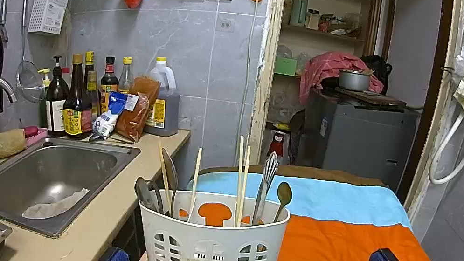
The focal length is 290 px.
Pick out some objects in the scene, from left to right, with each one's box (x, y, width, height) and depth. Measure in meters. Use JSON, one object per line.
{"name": "metal spoon", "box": [162, 148, 16, 70], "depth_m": 0.367}
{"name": "metal spoon", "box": [250, 152, 28, 74], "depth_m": 0.373}
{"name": "metal spoon", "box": [273, 182, 19, 40], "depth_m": 0.357}

